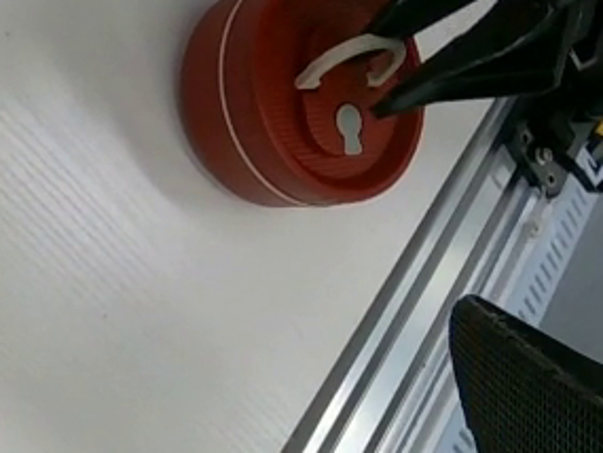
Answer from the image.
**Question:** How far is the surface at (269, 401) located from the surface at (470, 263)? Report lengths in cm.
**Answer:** 18.8

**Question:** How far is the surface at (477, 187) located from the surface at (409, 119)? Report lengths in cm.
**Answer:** 15.7

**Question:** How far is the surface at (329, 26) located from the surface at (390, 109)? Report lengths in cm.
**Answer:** 5.1

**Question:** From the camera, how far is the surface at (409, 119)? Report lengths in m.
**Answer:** 0.426

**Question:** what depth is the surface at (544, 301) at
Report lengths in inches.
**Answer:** 24.1

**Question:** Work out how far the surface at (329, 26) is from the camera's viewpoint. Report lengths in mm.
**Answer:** 393

